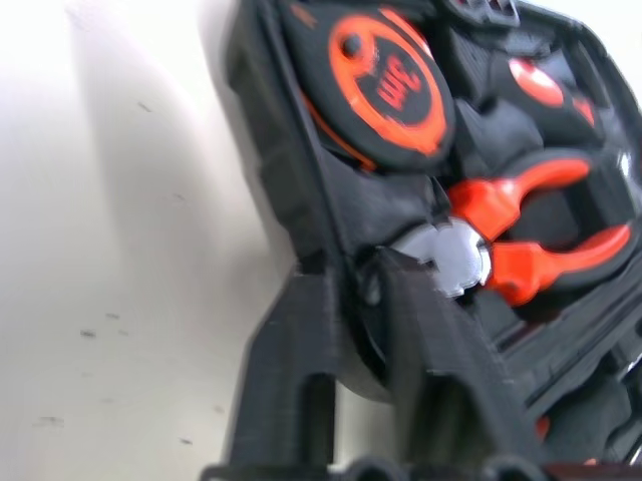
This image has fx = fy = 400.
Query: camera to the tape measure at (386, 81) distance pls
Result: The camera sees the tape measure at (386, 81) at a depth of 11.3 centimeters.
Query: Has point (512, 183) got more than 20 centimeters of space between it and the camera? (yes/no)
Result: No.
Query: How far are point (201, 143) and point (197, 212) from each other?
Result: Going straight from point (201, 143) to point (197, 212) covers 2.2 centimeters.
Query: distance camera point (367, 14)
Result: The range from the camera to point (367, 14) is 11.8 centimeters.
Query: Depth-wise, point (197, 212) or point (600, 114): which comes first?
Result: Between point (197, 212) and point (600, 114), the one more in the foreground is point (197, 212).
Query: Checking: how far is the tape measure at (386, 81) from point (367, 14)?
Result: The Euclidean distance from the tape measure at (386, 81) to point (367, 14) measures 2.4 centimeters.
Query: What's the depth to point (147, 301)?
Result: Seen from the camera, point (147, 301) lies at a depth of 9.8 centimeters.
